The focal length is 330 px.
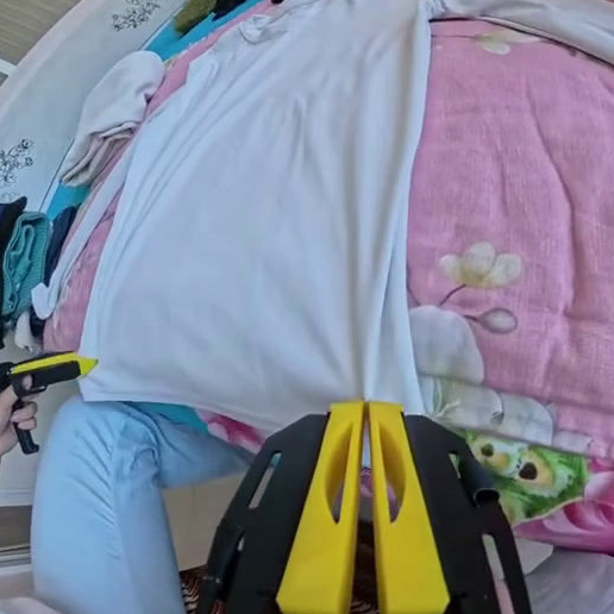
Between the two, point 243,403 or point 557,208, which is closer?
point 557,208

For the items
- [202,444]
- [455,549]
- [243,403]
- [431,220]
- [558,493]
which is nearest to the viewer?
[455,549]

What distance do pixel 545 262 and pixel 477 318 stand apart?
59 mm

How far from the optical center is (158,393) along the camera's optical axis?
0.397 m

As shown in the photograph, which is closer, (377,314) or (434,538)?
(434,538)

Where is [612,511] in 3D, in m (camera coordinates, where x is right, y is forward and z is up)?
(0.196, 0.124, -0.116)

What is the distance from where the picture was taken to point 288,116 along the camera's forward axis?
40.1 centimetres

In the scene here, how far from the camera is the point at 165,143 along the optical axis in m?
0.616

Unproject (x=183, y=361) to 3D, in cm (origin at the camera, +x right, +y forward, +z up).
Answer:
(-13.8, 35.9, -5.4)

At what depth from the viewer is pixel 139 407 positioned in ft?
1.910

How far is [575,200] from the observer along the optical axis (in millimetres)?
178

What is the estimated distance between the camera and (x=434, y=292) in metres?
0.215

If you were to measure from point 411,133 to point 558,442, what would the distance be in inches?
10.30

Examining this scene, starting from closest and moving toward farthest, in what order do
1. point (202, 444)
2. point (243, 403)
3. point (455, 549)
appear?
1. point (455, 549)
2. point (243, 403)
3. point (202, 444)

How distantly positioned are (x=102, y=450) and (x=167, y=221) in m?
0.379

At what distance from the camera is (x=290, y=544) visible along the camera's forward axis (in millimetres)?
60

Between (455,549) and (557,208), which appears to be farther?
(557,208)

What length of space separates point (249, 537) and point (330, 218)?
0.256 metres

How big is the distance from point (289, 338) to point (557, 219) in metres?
0.215

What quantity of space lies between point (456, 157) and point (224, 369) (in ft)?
0.900

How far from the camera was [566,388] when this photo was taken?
155 mm

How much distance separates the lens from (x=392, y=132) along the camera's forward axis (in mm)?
279

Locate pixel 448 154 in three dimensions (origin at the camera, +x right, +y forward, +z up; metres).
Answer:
(0.104, 0.243, 0.127)
